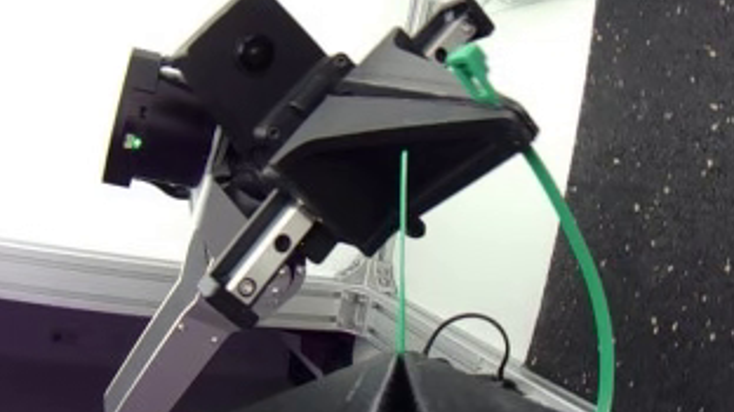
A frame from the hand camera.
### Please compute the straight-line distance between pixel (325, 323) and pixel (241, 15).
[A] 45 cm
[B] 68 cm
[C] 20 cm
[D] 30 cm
[B] 68 cm

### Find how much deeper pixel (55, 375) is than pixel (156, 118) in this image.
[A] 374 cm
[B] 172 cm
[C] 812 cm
[B] 172 cm

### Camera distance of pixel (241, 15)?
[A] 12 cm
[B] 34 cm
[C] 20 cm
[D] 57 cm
[C] 20 cm

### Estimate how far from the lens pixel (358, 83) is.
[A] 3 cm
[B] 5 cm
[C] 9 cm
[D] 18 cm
[D] 18 cm

